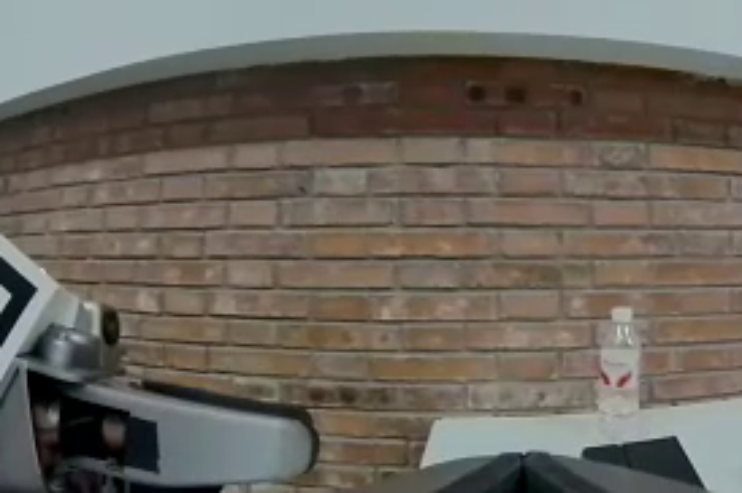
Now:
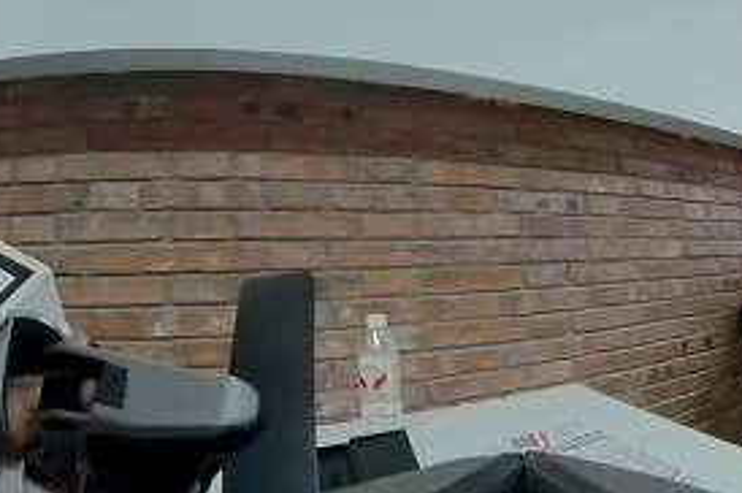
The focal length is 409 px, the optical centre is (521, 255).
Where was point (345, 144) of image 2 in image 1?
[576, 129]
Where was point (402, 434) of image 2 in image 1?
[674, 440]
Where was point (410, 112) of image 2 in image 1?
[639, 94]
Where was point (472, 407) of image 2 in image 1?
[695, 408]
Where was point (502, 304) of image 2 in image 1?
[732, 300]
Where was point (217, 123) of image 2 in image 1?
[445, 108]
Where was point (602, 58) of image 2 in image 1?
out of view
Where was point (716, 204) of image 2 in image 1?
out of view
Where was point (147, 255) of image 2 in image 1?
[376, 240]
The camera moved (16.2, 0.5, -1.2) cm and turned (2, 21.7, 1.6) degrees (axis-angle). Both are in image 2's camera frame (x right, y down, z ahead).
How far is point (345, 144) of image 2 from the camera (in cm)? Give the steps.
In image 1: (576, 129)
Lens distortion: too large to triangulate
Depth by eye ≈ 78.5 cm
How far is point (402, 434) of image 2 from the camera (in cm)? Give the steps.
In image 1: (674, 440)
Lens distortion: too large to triangulate
Depth by eye ≈ 48.3 cm
